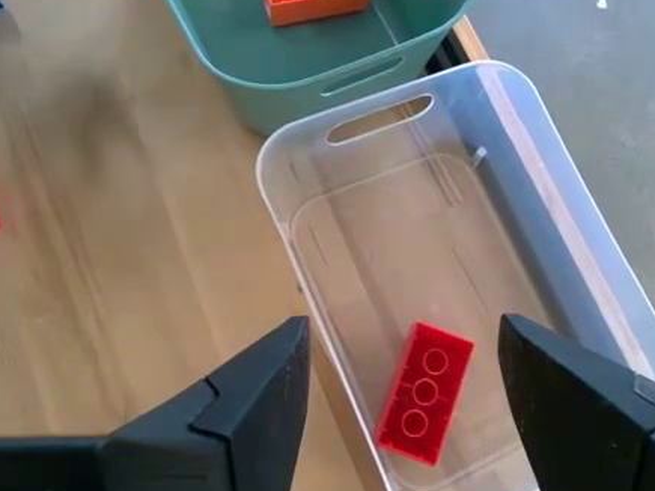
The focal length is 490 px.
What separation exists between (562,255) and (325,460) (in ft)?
0.594

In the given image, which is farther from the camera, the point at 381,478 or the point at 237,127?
the point at 237,127

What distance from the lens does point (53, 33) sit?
0.311 metres

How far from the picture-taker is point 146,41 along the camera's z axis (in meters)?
0.313

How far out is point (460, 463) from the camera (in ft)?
0.855

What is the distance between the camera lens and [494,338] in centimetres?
27.7

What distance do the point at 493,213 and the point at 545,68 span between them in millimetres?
1005

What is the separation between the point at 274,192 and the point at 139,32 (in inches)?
5.31

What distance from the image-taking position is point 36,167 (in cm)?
28.9

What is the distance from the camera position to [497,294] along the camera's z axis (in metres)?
0.283

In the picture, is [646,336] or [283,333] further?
[646,336]

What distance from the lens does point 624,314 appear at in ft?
0.903

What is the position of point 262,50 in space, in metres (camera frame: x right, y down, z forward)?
(-0.040, -0.123, 0.314)

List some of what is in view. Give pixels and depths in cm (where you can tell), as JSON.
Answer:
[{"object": "red brick", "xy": [423, 392], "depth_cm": 24.4}, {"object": "clear bin", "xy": [559, 237]}]

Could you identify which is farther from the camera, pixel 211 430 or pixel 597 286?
pixel 597 286

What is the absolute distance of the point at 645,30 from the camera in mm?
1173

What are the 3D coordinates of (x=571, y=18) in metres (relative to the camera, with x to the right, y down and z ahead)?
(0.601, -0.560, 1.160)

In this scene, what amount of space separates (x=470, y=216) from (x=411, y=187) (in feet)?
0.131
